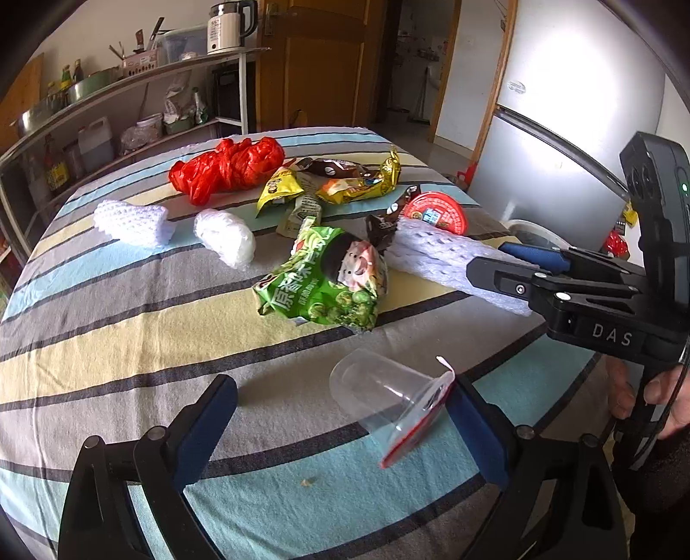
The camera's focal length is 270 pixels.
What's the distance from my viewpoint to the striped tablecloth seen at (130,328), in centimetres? 12.8 cm.
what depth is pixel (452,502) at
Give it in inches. The camera is 3.4 in from pixel (452,502).
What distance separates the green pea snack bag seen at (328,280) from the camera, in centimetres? The green pea snack bag seen at (328,280) sits about 14.0 cm away.
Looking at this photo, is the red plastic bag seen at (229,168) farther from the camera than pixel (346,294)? yep
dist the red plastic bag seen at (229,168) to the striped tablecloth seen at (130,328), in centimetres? Just about 15.8 cm.
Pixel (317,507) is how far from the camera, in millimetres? 85 mm or so.
